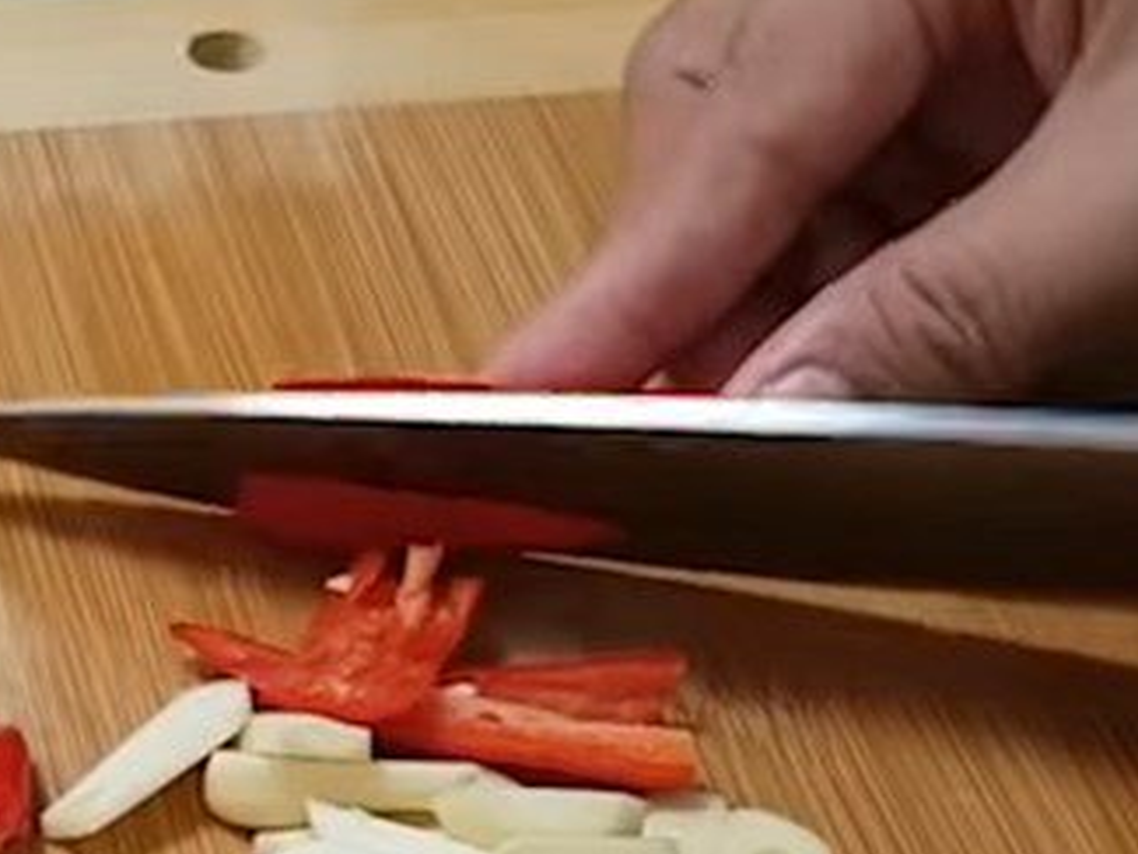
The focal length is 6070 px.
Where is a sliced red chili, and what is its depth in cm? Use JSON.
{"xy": [544, 743], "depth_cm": 74.5}
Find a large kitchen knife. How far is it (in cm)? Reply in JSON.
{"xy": [761, 484], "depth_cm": 74.6}
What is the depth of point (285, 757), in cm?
73.1
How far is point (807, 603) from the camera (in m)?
0.78
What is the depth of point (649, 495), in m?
0.75
